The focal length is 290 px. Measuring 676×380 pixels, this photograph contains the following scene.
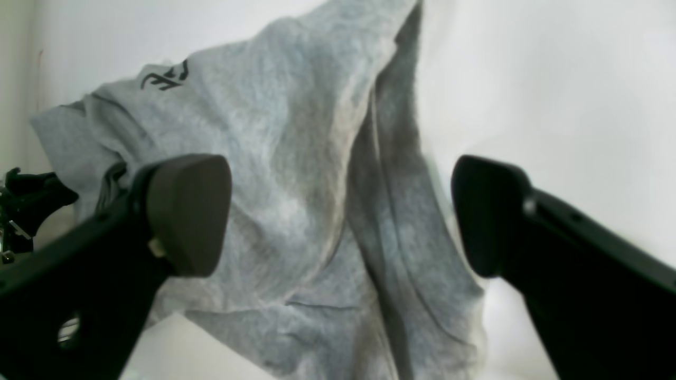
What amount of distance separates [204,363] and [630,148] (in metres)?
0.300

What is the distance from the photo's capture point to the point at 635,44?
0.280ft

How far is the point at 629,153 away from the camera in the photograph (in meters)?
0.088

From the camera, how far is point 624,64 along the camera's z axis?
87 millimetres

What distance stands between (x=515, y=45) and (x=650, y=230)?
0.241 feet

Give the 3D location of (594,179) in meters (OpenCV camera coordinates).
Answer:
(0.083, -0.003, 0.093)

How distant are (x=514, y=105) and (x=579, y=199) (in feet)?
0.128

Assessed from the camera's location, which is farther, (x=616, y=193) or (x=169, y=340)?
(x=169, y=340)

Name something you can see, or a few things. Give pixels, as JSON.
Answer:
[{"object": "t-shirt", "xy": [295, 159]}]

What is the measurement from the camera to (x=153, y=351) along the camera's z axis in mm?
302

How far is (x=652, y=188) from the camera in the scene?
86mm

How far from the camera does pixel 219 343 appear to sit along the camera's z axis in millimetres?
224

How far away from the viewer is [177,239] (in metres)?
0.068

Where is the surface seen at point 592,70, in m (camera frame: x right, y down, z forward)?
(0.081, -0.038, 0.091)

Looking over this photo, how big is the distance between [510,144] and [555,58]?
0.031m

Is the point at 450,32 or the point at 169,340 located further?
the point at 169,340

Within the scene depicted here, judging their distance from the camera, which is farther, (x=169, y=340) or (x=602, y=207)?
(x=169, y=340)

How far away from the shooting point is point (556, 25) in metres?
0.095
